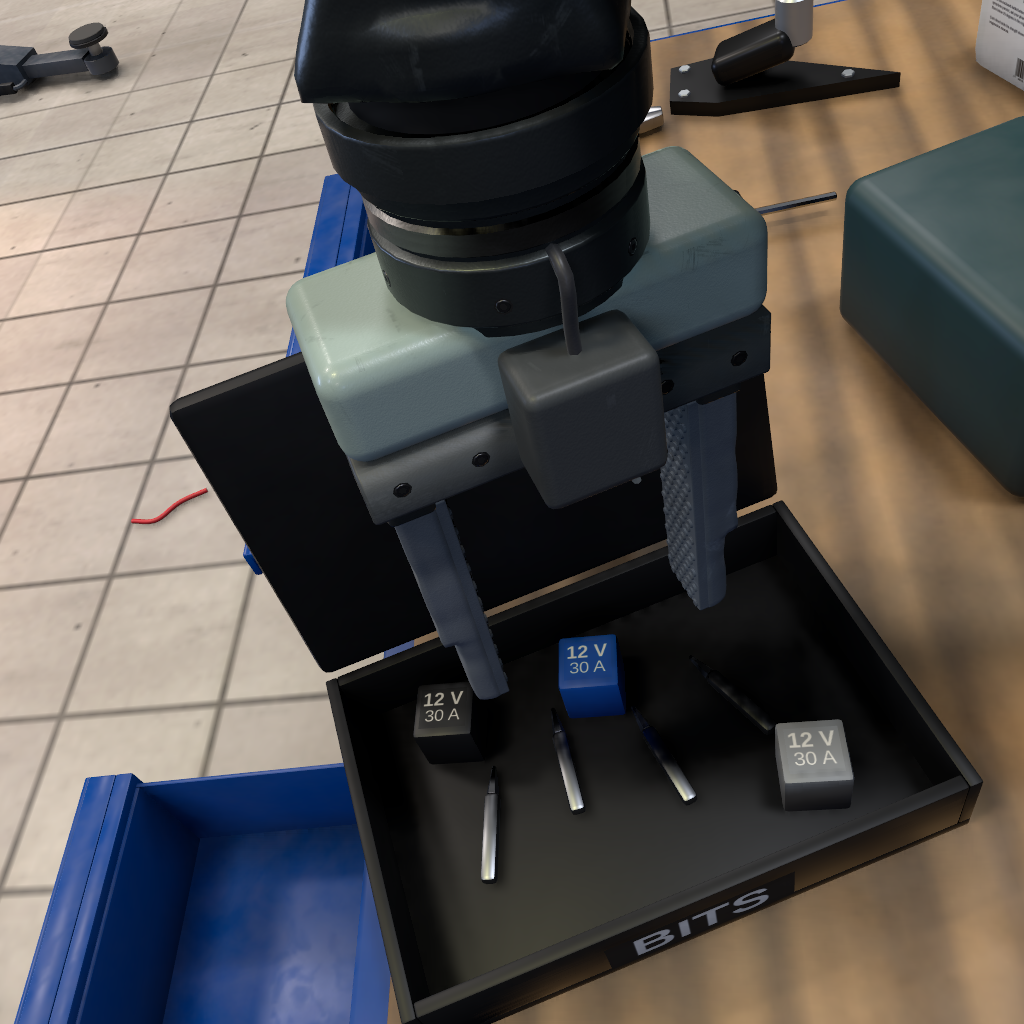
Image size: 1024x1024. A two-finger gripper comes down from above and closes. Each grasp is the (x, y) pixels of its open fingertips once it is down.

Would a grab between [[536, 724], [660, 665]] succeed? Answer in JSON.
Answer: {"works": true}

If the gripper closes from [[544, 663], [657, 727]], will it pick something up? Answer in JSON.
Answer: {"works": false, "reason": "blocked"}

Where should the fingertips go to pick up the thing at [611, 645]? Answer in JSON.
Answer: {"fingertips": [[547, 729], [654, 685]]}

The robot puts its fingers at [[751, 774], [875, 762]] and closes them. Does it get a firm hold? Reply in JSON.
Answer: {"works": true}

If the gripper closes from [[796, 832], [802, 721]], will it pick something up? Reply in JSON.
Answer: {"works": true}

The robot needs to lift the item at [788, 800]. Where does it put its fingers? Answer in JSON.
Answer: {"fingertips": [[752, 778], [874, 772]]}

